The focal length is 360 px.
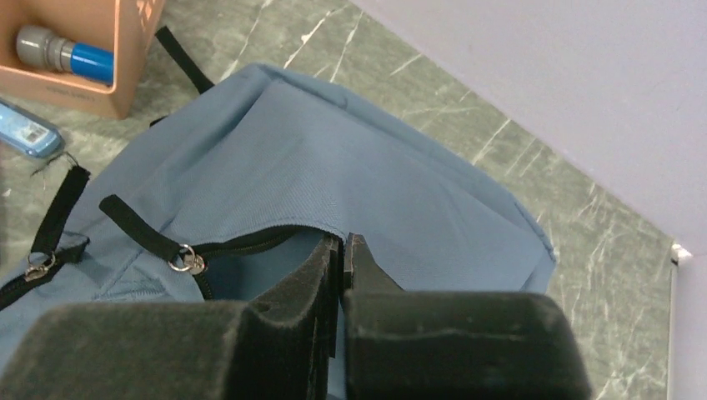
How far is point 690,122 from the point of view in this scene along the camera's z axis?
0.41 meters

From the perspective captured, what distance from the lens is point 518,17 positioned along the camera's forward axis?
396 mm

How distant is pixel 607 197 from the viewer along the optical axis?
0.52m

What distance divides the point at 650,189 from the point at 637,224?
59 millimetres

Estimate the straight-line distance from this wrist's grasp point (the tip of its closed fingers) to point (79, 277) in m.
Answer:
0.16

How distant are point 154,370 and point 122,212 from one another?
0.18 meters

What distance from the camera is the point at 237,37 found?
0.38 m

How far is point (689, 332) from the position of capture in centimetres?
51.2

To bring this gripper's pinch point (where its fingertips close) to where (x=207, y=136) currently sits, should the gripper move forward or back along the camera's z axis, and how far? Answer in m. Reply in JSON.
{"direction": "forward", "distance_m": 0.098}

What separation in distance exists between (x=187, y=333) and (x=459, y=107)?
0.48m

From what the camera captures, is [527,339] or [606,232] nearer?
[527,339]

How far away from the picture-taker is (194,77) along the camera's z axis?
1.109ft

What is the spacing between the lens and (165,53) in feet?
1.14

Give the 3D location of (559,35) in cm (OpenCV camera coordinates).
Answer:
(21.8, -17.8, 39.2)

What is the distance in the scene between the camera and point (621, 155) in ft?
1.57

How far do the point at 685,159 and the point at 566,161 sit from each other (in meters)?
0.13

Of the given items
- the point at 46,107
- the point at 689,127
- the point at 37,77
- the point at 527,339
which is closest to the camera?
the point at 527,339

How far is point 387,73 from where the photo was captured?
1.445 feet

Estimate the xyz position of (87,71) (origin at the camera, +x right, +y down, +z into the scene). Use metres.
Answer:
(-0.223, -0.104, 0.293)

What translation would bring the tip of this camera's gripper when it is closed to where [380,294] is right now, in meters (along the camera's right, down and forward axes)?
(0.008, -0.010, -0.115)

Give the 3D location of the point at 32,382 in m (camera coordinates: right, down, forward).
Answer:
(-0.027, 0.015, 0.029)

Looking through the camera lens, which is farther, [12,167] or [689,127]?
[689,127]

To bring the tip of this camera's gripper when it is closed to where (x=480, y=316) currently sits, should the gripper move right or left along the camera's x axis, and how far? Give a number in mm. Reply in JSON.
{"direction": "right", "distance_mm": 17}

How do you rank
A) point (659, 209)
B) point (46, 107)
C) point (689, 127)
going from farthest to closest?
1. point (659, 209)
2. point (689, 127)
3. point (46, 107)

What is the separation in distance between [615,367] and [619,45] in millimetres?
371

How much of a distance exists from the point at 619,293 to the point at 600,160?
0.593ft

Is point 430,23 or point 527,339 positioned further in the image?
point 430,23
